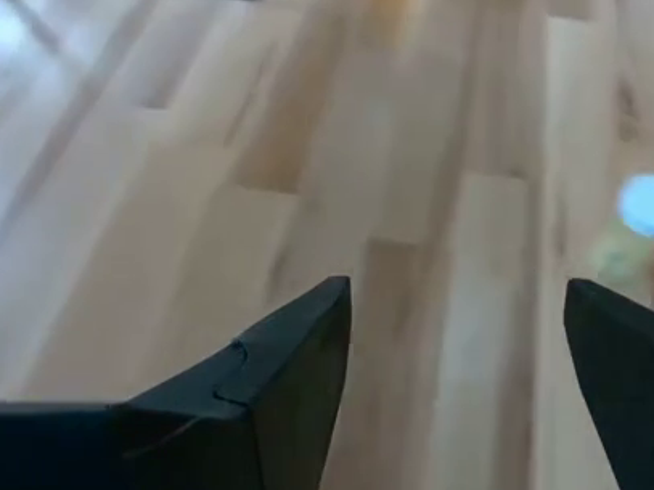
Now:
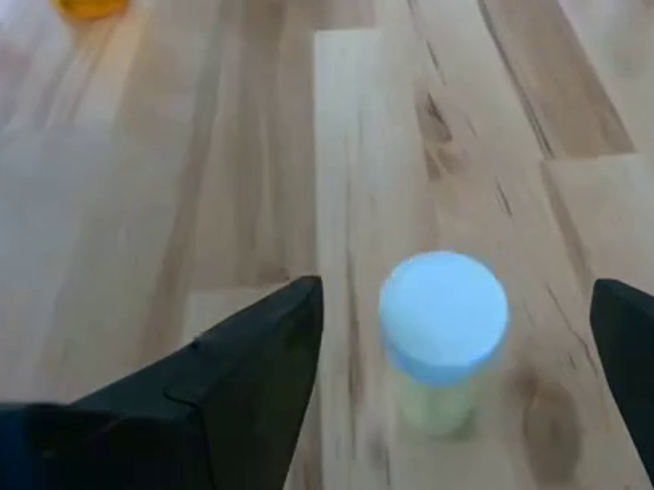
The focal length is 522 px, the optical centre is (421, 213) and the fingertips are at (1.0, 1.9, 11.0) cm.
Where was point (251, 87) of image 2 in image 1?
[502, 51]
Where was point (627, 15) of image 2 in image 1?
out of view
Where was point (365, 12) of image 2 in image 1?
[585, 8]
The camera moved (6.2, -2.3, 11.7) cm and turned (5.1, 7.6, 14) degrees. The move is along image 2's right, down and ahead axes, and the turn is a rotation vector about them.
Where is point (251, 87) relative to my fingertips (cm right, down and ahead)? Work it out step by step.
Match in image 1: (502, 51)
Lens distortion: small
Without the rotation = (502, 51) rotated by (-5.1, -7.6, -14) degrees = (397, 95)
Shift in x = 397 - 251 = 146 px
Pixels from centre = 397 - 421 = -24 px
Depth = (focal length * move right - pixels from centre * move ahead) / shift = (522 * 6.2 - (-24) * 11.7) / 146 = (3236.4 - (-280.8)) / 146 = 3517.2 / 146 = 24.1 cm
Right of the camera = (x - centre x) * depth / focal length = (251 - 421) * 24.1 / 522 = -7.8 cm
Down from the camera = (y - centre y) * depth / focal length = (87 - 213) * 24.1 / 522 = -5.8 cm
From the fingertips = (right, down, depth) - fingertips = (-7.8, -5.8, 24.1) - (1.0, 1.9, 11.0) = (-8.8, -7.7, 13.1) cm
Between the fingers? no
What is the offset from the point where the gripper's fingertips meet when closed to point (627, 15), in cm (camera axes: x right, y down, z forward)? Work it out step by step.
Match in image 1: out of view, so can't triangulate
Depth by eye ~ 27.5 cm
Right of the camera ~ 10.9 cm
Down from the camera ~ -10.6 cm
From the fingertips = (right, down, depth) - fingertips = (10.9, -10.6, 27.5) - (1.0, 1.9, 11.0) = (9.9, -12.5, 16.5) cm
Between the fingers? no
